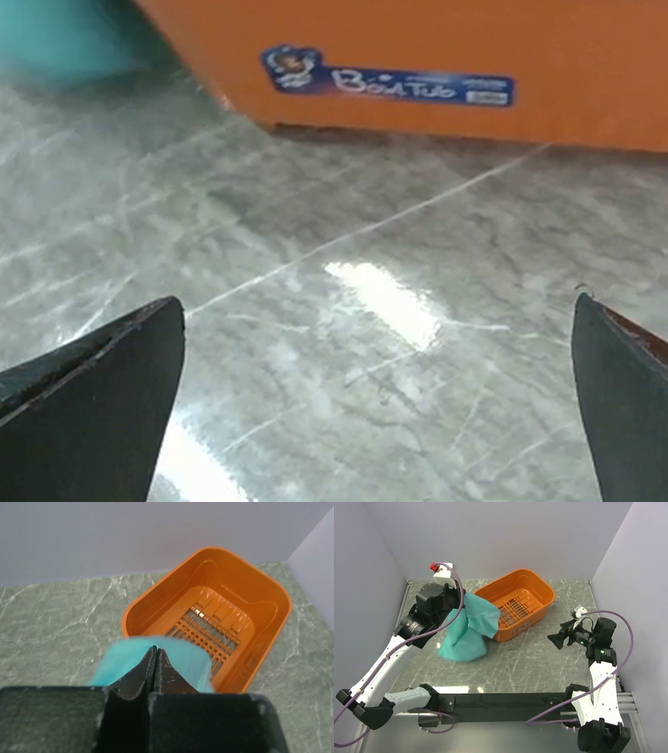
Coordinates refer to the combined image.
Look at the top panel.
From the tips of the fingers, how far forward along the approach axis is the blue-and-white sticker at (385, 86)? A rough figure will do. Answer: 180 mm
